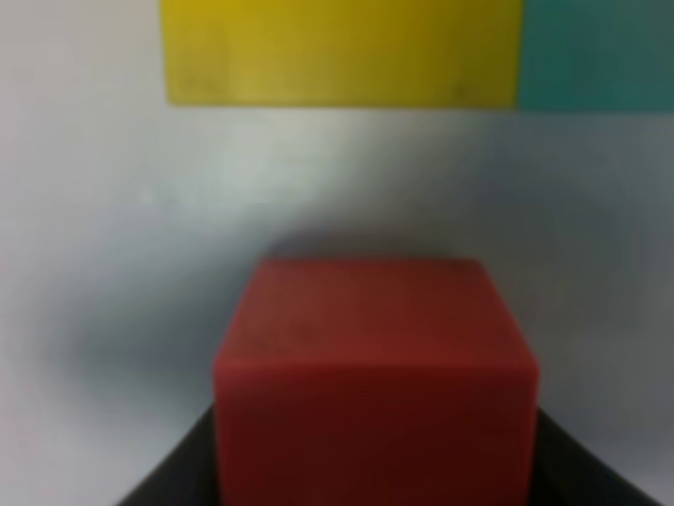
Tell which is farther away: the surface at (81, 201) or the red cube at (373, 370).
the surface at (81, 201)
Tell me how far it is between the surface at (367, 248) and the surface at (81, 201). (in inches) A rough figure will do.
about 2 inches
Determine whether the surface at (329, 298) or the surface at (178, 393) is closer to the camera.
the surface at (329, 298)
